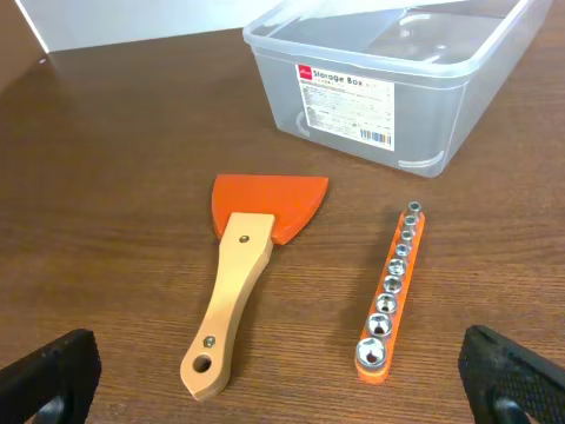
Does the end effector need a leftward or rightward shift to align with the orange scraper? Left
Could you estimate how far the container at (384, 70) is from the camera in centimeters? 24.3 centimetres
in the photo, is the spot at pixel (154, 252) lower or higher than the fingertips Higher
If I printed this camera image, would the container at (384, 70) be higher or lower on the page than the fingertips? Higher
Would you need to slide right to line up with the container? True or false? True
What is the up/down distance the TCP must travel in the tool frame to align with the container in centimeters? Up 4.7 centimetres
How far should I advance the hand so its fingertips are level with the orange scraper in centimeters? 19.7 centimetres
